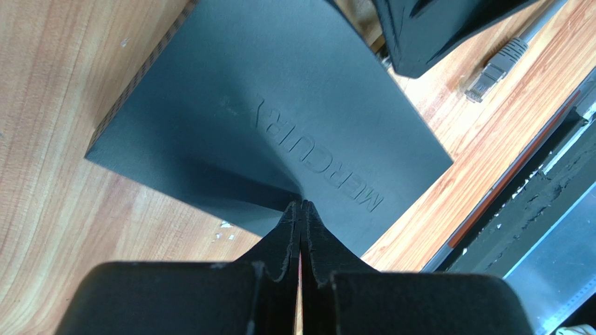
How far into the scene is pixel x=172, y=304, counting from the camera, in cm?

3.1

depth from camera for pixel x=395, y=100
In cm, please.

14.3

How far into the scene is pixel x=98, y=16, counting from the camera, in cm?

10.4

I'm checking: pixel x=169, y=204 further than 30cm from the camera?

no

If you stretched a string from pixel x=169, y=204 straight to pixel x=395, y=100, how long would it be, in cm?

12.2

Which would the camera see as farther away: pixel x=486, y=126 or pixel x=199, y=174?

pixel x=486, y=126

Measure the straight-line distance from pixel x=486, y=126 to pixel x=199, y=174. In cm, please.

20.3

How far away from the viewer does pixel x=273, y=218 sit, in cm?

14.9

